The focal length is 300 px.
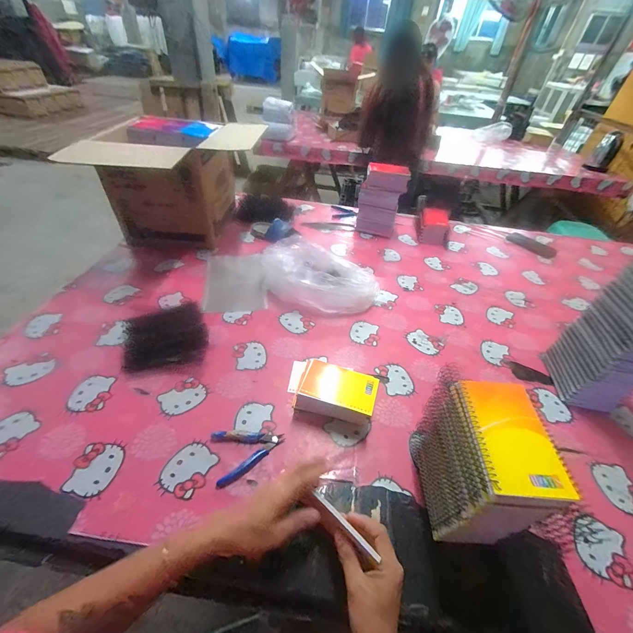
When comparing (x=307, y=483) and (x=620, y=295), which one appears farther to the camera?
(x=620, y=295)

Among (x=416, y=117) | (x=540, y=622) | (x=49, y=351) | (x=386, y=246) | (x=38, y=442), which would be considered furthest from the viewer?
(x=416, y=117)

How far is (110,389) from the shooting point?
0.578 metres

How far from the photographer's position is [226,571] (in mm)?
396

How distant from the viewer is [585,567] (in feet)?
1.395

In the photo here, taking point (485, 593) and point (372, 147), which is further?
point (372, 147)

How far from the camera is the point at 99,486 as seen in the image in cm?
45.7

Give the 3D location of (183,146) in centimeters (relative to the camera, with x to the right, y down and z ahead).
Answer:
(-38.0, -48.7, 84.9)

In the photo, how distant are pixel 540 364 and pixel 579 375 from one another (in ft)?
0.332

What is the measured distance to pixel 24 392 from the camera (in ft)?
1.841

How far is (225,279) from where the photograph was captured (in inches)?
32.78

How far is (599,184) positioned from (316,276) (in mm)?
2401

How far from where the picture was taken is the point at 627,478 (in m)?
0.516

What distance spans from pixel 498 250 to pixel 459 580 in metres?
1.011

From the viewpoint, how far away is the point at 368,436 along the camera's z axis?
21.26 inches

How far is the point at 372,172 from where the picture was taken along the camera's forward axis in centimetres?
103.6

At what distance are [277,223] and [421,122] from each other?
1.286 metres

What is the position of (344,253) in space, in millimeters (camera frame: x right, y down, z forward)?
(94, -211, 1001)

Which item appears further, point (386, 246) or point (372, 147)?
point (372, 147)

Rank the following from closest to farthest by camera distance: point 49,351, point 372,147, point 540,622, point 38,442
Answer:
point 540,622, point 38,442, point 49,351, point 372,147

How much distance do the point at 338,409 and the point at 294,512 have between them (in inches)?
8.14

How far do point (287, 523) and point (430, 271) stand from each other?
0.826m

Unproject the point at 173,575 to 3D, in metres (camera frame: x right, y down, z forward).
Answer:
(-0.171, 0.310, 0.354)
